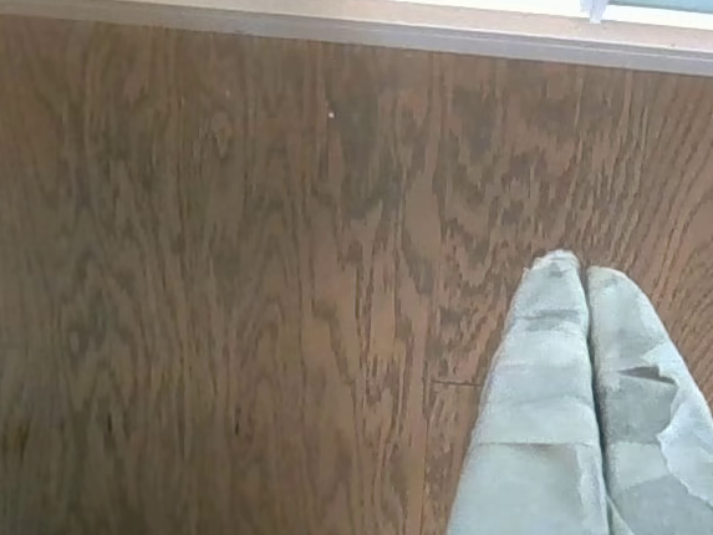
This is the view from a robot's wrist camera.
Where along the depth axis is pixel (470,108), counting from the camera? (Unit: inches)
21.5 in
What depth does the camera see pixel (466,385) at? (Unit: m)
0.552 m
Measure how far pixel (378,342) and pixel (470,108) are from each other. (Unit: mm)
172 mm
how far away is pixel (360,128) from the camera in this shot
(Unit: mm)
560 mm
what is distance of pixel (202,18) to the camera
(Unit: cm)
55.7 cm
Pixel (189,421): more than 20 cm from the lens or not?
Yes
